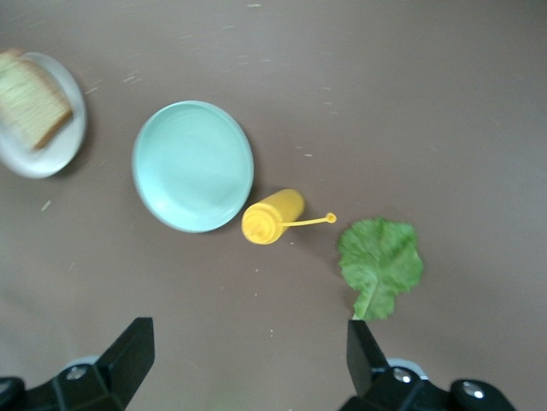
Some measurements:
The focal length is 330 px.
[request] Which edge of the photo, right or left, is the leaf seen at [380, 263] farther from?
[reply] left
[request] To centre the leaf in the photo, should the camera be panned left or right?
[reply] right
